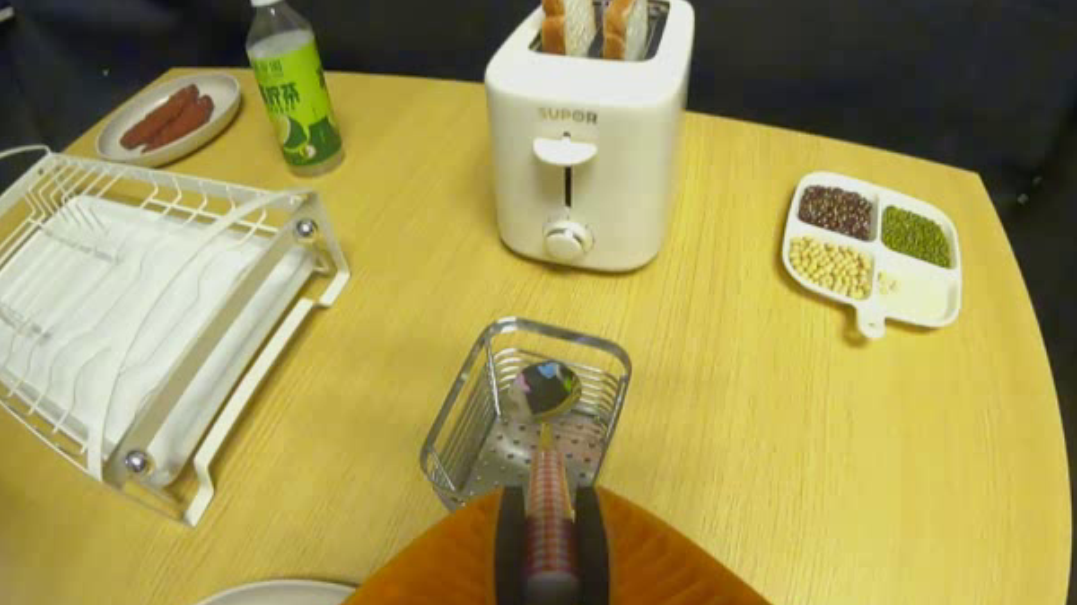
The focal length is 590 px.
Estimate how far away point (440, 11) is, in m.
0.642
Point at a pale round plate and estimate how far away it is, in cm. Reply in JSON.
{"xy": [291, 602], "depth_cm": 23.1}
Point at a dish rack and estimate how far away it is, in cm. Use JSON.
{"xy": [122, 293], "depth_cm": 38.8}
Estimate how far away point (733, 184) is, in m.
0.485
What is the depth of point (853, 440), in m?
0.308
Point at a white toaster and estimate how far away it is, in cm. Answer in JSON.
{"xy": [586, 113], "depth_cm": 31.8}
